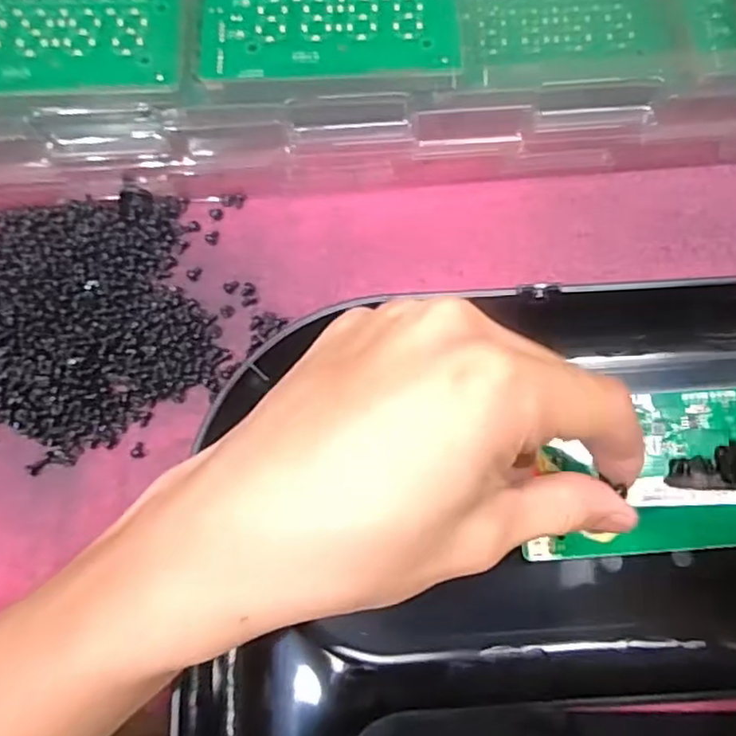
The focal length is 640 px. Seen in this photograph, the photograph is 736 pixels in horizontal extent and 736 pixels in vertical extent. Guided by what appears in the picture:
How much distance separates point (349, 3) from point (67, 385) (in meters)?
0.198

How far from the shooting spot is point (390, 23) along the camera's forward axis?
0.265 metres

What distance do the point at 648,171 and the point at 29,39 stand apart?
272 mm

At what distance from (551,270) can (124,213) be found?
7.45 inches

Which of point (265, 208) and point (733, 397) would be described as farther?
point (265, 208)

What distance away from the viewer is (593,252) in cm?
27.1

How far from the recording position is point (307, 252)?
11.33 inches

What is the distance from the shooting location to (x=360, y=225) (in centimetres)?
28.9

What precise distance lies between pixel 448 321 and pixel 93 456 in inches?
7.17

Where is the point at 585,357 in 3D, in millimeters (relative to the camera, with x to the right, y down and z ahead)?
(91, -5, 258)

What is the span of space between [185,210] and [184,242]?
15 mm

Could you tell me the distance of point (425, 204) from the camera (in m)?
0.287

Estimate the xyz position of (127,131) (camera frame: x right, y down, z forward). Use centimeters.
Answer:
(-9.7, -9.8, 27.0)

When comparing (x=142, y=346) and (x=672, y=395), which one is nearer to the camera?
(x=672, y=395)

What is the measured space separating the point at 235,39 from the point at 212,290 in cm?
10.5

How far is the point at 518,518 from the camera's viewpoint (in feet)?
0.567

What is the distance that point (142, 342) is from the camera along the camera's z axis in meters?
0.279

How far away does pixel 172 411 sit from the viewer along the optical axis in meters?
0.276

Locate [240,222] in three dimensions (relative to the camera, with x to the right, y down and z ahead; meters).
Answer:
(-0.056, -0.066, 0.294)

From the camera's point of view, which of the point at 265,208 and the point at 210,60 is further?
the point at 265,208

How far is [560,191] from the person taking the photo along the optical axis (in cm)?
27.9
